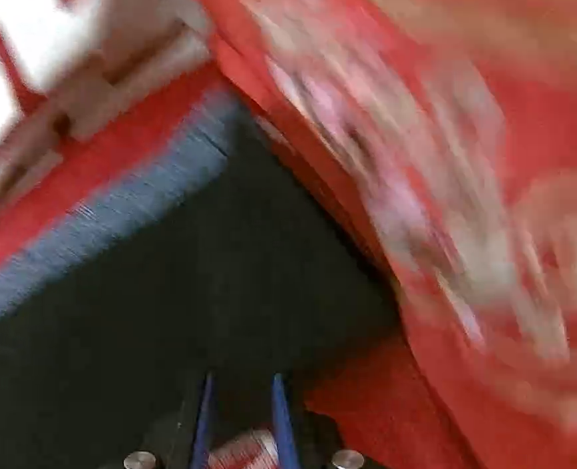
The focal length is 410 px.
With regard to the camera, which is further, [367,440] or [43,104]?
[43,104]

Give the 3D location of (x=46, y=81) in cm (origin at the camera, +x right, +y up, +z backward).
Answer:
(-16.0, 10.9, -23.3)

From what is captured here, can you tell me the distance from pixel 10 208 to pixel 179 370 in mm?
214

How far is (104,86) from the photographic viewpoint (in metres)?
0.27

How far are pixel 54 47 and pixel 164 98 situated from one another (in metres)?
0.09

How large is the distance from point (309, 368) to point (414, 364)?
0.144ft

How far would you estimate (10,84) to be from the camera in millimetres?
220

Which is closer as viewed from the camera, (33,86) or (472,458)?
(472,458)

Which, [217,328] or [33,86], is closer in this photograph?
[217,328]

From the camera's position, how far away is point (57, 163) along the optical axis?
0.28 m

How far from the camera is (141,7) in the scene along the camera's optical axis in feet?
0.81

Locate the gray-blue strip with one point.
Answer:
(90, 250)

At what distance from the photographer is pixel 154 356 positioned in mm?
179

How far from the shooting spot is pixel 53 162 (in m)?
0.28

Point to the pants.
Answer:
(143, 332)

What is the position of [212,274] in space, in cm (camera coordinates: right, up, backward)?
(-3.5, -1.8, -19.1)

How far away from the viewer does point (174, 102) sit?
10.46 inches

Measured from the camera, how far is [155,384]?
0.567 feet

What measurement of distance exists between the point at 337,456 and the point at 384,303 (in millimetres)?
96
